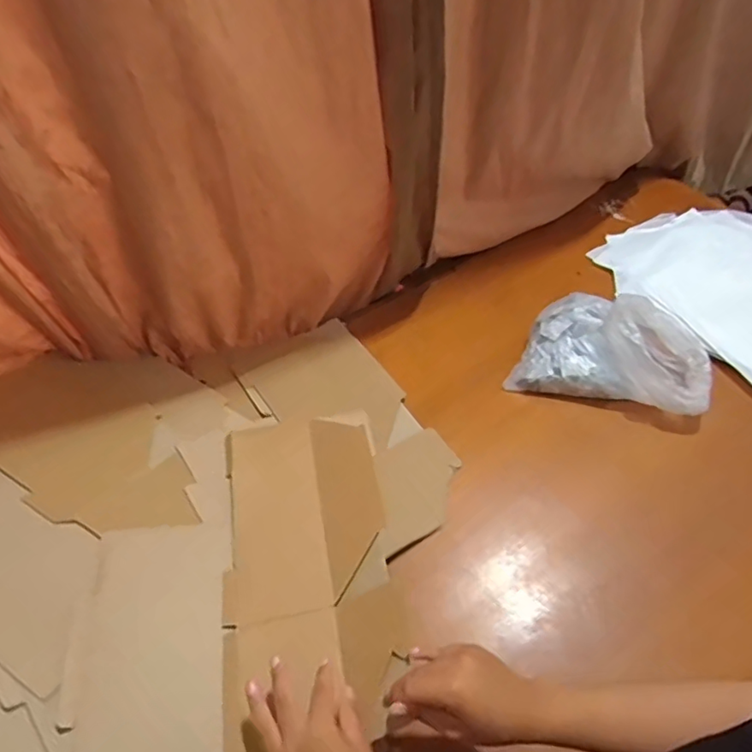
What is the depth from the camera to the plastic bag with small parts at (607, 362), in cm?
82.4
